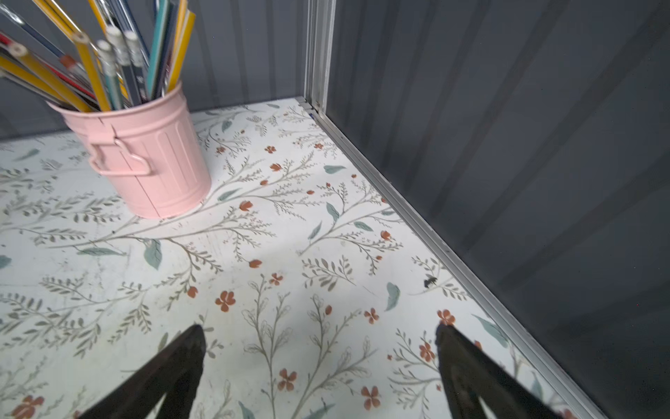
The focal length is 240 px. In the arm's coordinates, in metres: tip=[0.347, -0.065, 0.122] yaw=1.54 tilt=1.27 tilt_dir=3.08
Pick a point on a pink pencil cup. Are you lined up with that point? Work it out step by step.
Pink pencil cup: at (145, 160)
Going straight down, the gripper lands at: (306, 394)
Error right in the image ≈ -0.147 m
Error up in the image ≈ 0.139 m
Image right, in the arm's axes = (cos(yaw), sin(yaw)) = (cos(1.54), sin(1.54)) = (0.031, 1.000)
Image up, in the arm's axes = (-sin(yaw), cos(yaw)) = (-1.000, 0.031)
Move = error right * image right + error up * image up = -0.147 * (0.031, 1.000) + 0.139 * (-1.000, 0.031) = (-0.144, -0.143) m
Target = tip + move = (0.347, -0.065) + (-0.144, -0.143) = (0.203, -0.208) m
Distance to move = sqrt((-0.144)^2 + (-0.143)^2) = 0.203 m
Lined up (within 0.02 m)? 0.203 >= 0.02, so no
